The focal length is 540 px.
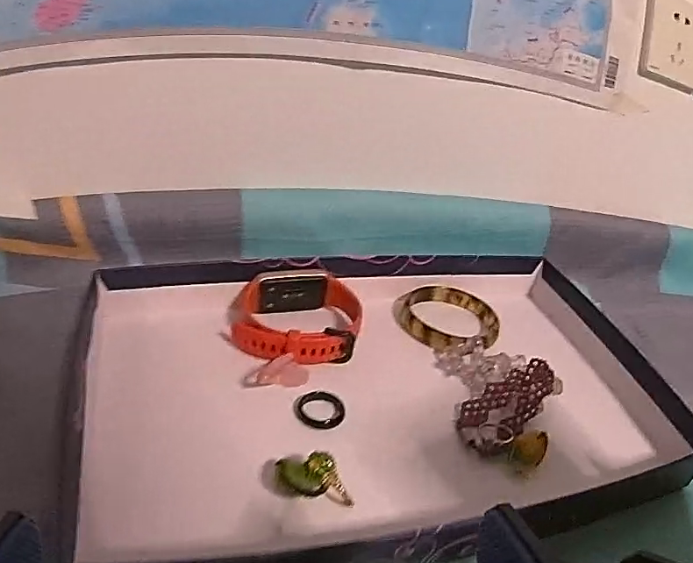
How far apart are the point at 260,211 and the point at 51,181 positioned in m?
0.147

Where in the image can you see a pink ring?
(273, 375)

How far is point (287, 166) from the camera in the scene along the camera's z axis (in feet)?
1.227

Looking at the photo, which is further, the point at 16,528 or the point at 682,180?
the point at 682,180

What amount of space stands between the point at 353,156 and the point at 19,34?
0.245 meters

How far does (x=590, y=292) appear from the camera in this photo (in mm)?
395

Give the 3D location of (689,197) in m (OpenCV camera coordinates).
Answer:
(0.372, -0.102, 0.493)

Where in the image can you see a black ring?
(321, 410)

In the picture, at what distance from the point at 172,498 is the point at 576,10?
44.1 centimetres

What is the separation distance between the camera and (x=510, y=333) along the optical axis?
0.332 metres

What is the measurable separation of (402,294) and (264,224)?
0.345 feet

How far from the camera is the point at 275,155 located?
1.208 ft

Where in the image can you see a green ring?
(308, 476)

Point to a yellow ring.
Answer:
[527, 452]

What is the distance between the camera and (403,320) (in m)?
0.317

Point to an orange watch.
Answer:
[295,317]

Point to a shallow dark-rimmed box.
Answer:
(80, 409)

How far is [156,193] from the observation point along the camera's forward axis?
347 mm

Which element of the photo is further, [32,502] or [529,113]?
[529,113]

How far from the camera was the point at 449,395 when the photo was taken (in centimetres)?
27.0

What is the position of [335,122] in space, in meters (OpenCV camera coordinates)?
(-0.005, -0.112, 0.370)

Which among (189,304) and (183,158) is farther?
(183,158)

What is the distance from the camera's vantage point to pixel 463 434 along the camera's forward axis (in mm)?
245
